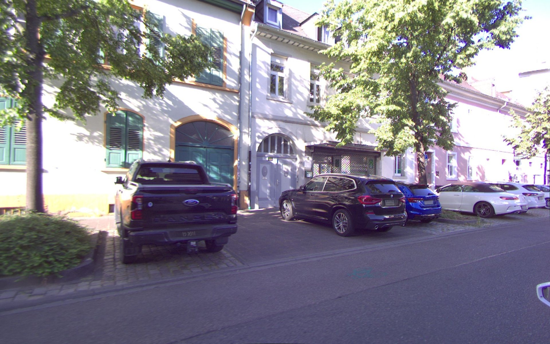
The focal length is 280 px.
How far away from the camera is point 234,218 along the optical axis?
5.03 m

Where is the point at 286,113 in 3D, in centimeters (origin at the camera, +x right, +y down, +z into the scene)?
(45, -290, 1414)

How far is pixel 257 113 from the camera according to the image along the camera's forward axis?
43.5 ft

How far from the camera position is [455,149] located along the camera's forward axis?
2231cm

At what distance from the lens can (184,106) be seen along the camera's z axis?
11612 millimetres

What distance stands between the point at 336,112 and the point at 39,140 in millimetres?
9304

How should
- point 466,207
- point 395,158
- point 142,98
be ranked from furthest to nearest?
point 395,158 > point 466,207 > point 142,98

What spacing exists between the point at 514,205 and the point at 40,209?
15339 mm

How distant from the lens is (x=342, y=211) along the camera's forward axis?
766cm

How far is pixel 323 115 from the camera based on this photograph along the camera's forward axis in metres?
11.7

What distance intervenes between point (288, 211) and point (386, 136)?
4.26 metres

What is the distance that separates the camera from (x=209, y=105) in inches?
479

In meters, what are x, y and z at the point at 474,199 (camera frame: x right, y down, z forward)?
(8.61, 1.06, 12.28)

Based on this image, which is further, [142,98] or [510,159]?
[510,159]

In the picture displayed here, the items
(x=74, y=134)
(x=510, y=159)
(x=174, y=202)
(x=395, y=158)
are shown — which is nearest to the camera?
(x=174, y=202)

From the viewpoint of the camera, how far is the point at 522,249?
6.44m

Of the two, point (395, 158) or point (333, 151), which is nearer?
point (333, 151)

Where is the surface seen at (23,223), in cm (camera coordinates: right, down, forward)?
(-408, 76, 453)

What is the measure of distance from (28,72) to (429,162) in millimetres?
22290

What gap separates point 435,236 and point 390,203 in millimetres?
1720

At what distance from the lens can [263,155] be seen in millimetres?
13793

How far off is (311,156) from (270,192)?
2.86 metres

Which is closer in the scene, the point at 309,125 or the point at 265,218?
the point at 265,218
